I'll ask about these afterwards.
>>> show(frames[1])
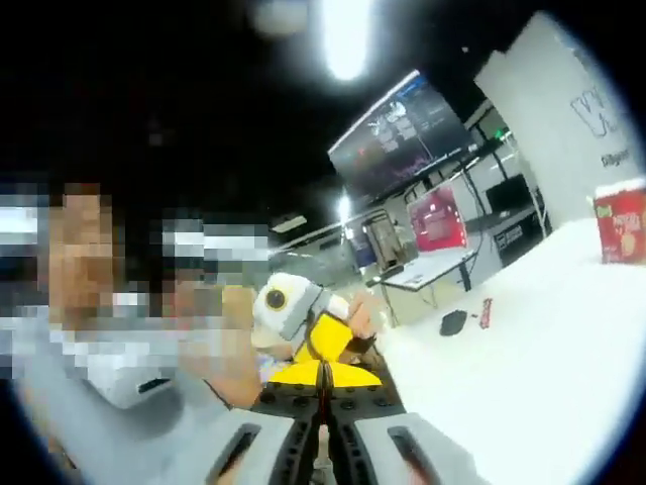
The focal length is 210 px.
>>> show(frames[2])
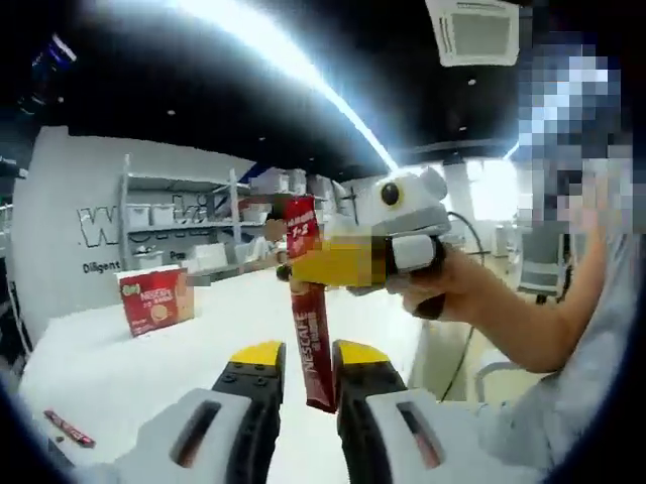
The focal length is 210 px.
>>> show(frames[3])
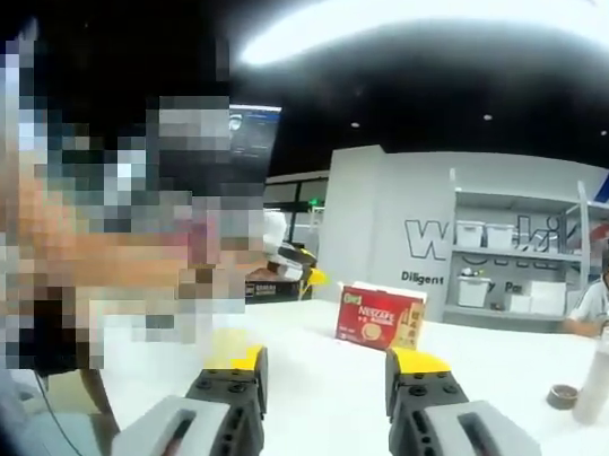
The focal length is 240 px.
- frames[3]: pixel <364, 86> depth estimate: 207.0 cm
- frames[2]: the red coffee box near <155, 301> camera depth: 47.5 cm
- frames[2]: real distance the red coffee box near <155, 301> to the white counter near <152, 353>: 19.0 cm
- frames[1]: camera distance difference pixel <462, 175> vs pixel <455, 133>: 309.0 cm
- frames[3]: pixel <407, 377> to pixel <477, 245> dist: 232.5 cm
